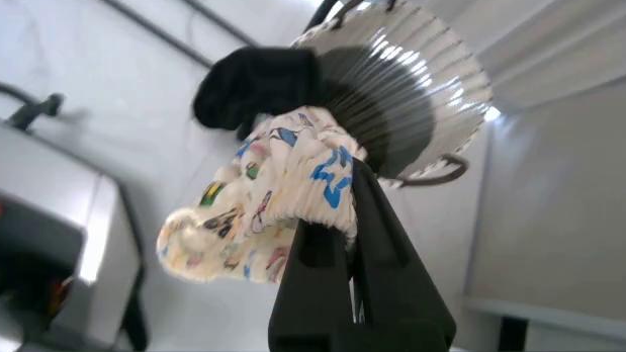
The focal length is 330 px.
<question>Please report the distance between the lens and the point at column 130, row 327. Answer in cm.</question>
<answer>Somewhere near 56.3 cm.</answer>
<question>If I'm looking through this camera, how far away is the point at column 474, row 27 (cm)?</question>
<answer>Depth: 110.7 cm.</answer>
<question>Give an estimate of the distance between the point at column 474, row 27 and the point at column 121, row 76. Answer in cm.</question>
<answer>Straight line: 110.9 cm.</answer>
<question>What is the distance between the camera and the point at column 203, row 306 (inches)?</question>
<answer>Looks like 31.7 in.</answer>
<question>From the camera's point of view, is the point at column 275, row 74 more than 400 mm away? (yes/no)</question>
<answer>Yes.</answer>
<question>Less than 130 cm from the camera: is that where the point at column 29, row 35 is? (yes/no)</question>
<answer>Yes.</answer>
